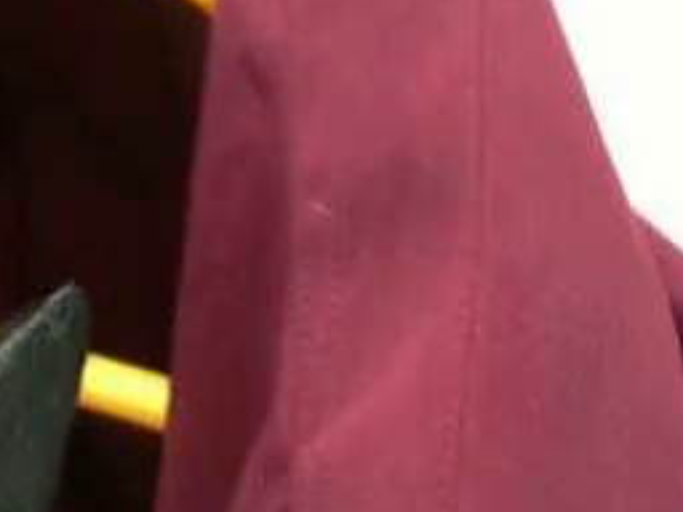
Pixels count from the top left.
> Which is nearest the camera out of pixel 238,108 and pixel 620,121?
Pixel 238,108
> Let me know the depth of pixel 260,73.
15 cm
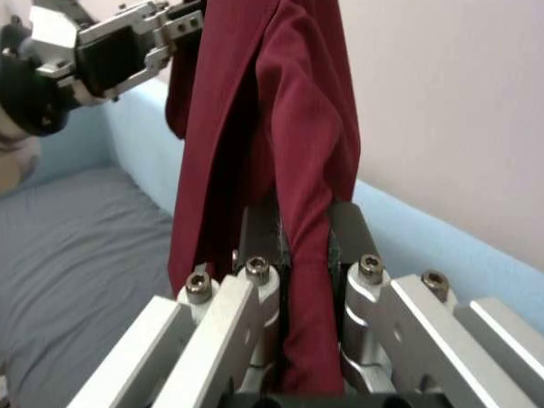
> Which is nearest the camera out of pixel 280,81 and pixel 55,314?
Pixel 280,81
> Let me know the depth of pixel 250,44.
13 cm
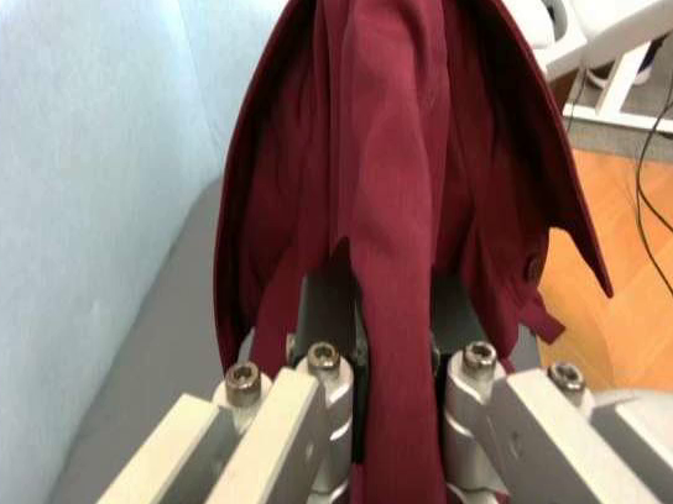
> Which is nearest the camera out of pixel 611,122 and pixel 82,494?
Pixel 82,494
> Let me know the depth of pixel 615,156.
145 cm
